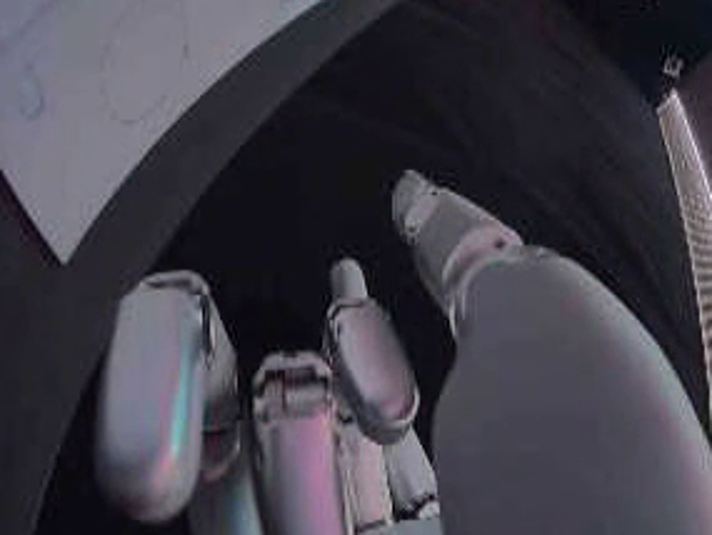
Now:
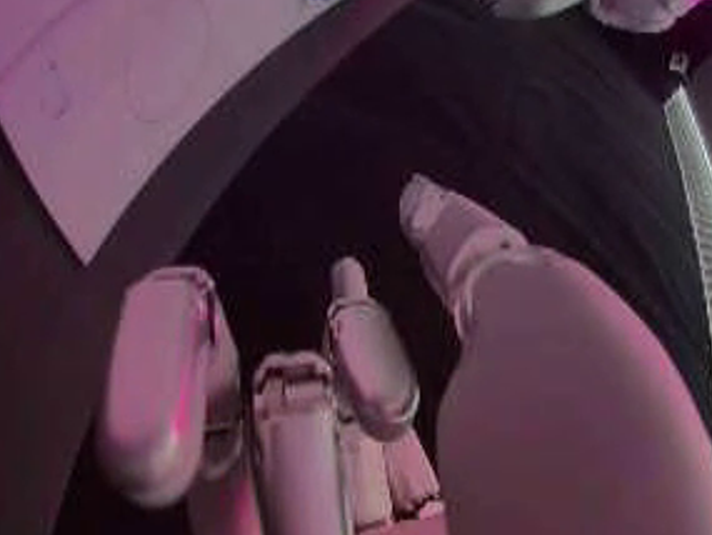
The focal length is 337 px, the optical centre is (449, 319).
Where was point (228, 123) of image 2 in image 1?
[209, 122]
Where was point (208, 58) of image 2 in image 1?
[186, 57]
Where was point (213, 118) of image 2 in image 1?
[193, 117]
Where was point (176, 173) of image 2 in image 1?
[155, 172]
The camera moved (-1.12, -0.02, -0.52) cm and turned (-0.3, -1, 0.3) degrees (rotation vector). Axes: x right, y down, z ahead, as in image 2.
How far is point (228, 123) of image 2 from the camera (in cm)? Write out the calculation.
Match in image 1: (209, 122)
Lens distortion: too large to triangulate
Depth ≈ 22.5 cm
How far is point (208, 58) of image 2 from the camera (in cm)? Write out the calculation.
Match in image 1: (186, 57)
Lens distortion: too large to triangulate
Depth ≈ 15.6 cm
